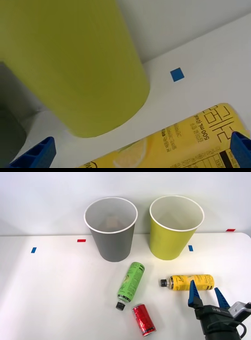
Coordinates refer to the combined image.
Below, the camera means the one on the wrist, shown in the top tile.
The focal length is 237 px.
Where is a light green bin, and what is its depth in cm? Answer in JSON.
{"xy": [69, 54], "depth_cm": 28.5}
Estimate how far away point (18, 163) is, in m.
0.120
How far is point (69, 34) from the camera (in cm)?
27.5
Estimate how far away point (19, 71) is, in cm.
29.8
